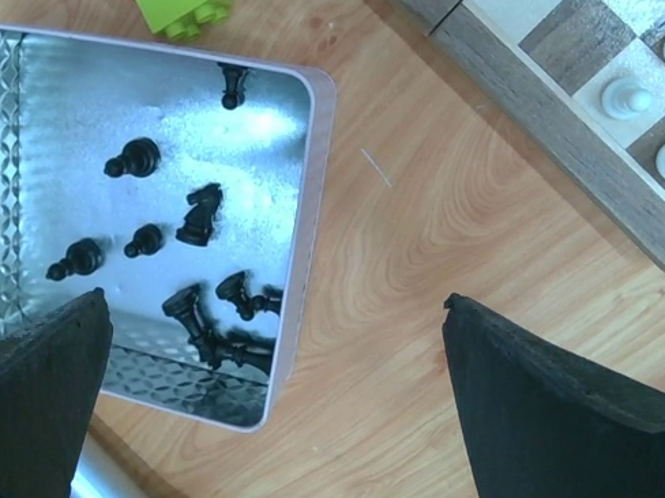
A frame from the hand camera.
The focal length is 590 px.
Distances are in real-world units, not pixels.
(1) How far is the spot at 121,370 away from the spot at 303,241?
Solution: 130 mm
(2) Please tell me the depth of the spot at 121,370 as seen from the camera.
Solution: 314 mm
(3) Depth estimate for the spot at 239,42, please.
Solution: 279 mm
(4) Estimate depth: the spot at 488,82.
Solution: 242 mm
